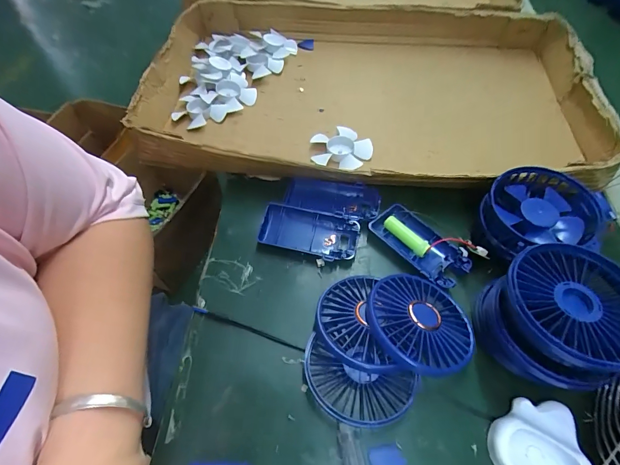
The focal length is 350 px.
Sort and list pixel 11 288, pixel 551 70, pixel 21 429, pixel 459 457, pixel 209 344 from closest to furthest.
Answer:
pixel 21 429, pixel 11 288, pixel 459 457, pixel 209 344, pixel 551 70

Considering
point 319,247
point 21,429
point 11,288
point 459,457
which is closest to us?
point 21,429

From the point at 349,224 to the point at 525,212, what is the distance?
0.504 ft

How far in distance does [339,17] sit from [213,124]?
256mm

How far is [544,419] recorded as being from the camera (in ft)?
0.821

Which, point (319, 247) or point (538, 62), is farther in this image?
point (538, 62)

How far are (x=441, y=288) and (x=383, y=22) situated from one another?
41.1 centimetres

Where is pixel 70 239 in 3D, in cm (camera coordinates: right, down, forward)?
(-18.4, 0.5, 27.1)

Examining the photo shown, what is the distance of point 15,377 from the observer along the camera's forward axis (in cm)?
18.6

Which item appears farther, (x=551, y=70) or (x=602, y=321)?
(x=551, y=70)

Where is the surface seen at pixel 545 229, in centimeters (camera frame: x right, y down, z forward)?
(20.2, -0.2, 30.3)

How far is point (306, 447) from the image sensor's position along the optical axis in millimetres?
252

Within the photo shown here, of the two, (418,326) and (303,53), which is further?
(303,53)

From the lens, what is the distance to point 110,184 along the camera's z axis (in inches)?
11.54

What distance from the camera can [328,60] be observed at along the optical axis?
1.743ft

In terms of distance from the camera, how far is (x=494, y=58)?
531 millimetres

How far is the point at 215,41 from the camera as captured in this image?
1.745 ft

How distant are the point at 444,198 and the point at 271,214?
192 mm

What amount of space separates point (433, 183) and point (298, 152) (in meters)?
0.162

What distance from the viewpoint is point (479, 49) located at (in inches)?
20.97

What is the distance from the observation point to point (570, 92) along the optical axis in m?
0.438

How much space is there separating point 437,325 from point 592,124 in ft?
1.077

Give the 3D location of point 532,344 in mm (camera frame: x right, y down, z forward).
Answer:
(158, 80, 250)
